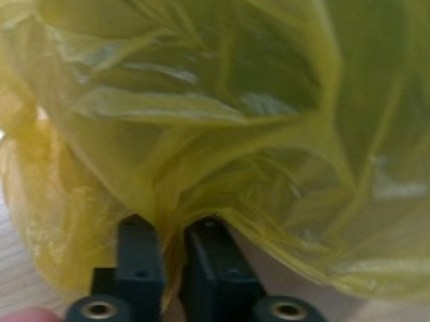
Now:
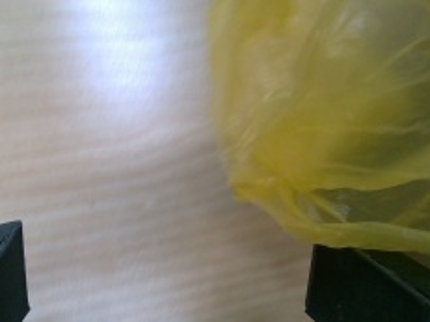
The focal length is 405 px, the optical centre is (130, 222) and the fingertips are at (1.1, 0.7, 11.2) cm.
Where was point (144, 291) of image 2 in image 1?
out of view
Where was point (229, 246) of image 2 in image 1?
[12, 294]
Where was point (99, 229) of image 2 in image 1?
out of view
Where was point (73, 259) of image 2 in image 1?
out of view
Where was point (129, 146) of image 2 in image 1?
out of view
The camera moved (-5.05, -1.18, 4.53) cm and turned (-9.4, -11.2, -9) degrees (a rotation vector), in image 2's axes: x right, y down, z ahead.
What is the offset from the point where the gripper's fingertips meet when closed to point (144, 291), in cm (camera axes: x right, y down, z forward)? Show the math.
In image 1: out of view, so can't triangulate
Depth ≈ 12.4 cm
Right of the camera = (x − centre x) × depth / focal length = (144 − 130) × 12.4 / 405 = 0.4 cm
Down from the camera = (y − centre y) × depth / focal length = (291 − 222) × 12.4 / 405 = 2.1 cm
From the fingertips = (right, down, depth) − fingertips = (0.4, 2.1, 12.4) − (1.1, 0.7, 11.2) = (-0.7, 1.4, 1.2) cm
If I closed now, would that point be between the fingertips? maybe
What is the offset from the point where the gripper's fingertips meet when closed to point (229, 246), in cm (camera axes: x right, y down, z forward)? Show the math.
In image 1: (12, 294)
Lens distortion: small
Corrected for the turn = (12, 294) rotated by (9.4, 11.2, 9) degrees = (91, 213)
Parallax in x = 91 − 229 = -138 px
Pixels from centre = 91 − 130 = -39 px
Depth = (focal length × move right − pixels from centre × move ahead) / parallax = (405 × (-5.05) − (-39) × 4.53) / (-138) = (-2045.25 − (-176.67)) / (-138) = -1868.58 / (-138) = 13.5 cm
Right of the camera = (x − centre x) × depth / focal length = (229 − 130) × 13.5 / 405 = 3.3 cm
Down from the camera = (y − centre y) × depth / focal length = (246 − 222) × 13.5 / 405 = 0.8 cm
From the fingertips = (right, down, depth) − fingertips = (3.3, 0.8, 13.5) − (1.1, 0.7, 11.2) = (2.2, 0.1, 2.3) cm
If I closed now, would that point be between the fingertips? no
